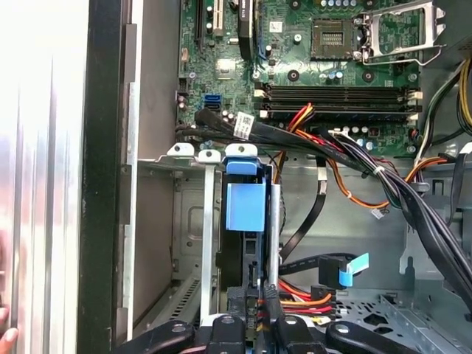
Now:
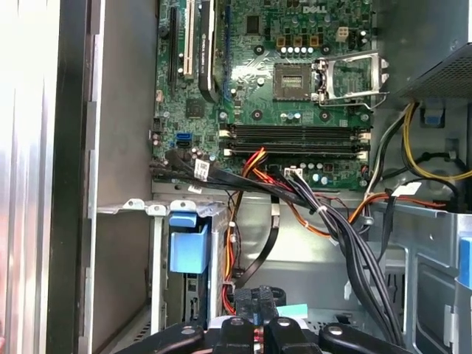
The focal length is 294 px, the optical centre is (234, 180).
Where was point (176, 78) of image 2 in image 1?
[203, 35]
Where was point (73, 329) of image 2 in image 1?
[111, 298]
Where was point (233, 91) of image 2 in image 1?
[268, 48]
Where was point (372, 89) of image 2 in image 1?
[425, 43]
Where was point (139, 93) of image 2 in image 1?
[165, 46]
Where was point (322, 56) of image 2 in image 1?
[365, 10]
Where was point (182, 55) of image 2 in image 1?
[211, 9]
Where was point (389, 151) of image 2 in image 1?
[439, 115]
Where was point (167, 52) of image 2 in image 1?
[193, 7]
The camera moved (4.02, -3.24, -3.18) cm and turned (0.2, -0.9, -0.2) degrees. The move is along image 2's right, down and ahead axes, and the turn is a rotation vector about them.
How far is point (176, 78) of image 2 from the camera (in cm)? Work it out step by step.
In image 1: (203, 35)
Lens distortion: small
Without the rotation = (203, 35) rotated by (-0.2, 0.9, 0.2) degrees = (208, 36)
Disparity in y = 36 - 78 = -42 px
Pixels from centre = 36 - 180 = -144 px
Depth = (focal length × move down - pixels from centre × move ahead) / disparity = (294 × (-3.24) - (-144) × (-3.18)) / (-42) = (-952.56 - 457.92) / (-42) = -1410.48 / (-42) = 33.6 cm
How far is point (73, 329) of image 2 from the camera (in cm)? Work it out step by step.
In image 1: (111, 298)
Lens distortion: small
Without the rotation = (111, 298) rotated by (-0.2, 0.9, 0.2) degrees = (116, 298)
Disparity in x = 116 - 73 = 43 px
Pixels from centre = 116 - 234 = -118 px
Depth = (focal length × move right - pixels from centre × move ahead) / disparity = (294 × 4.02 - (-118) × (-3.18)) / 43 = (1181.88 - 375.24) / 43 = 806.64 / 43 = 18.8 cm
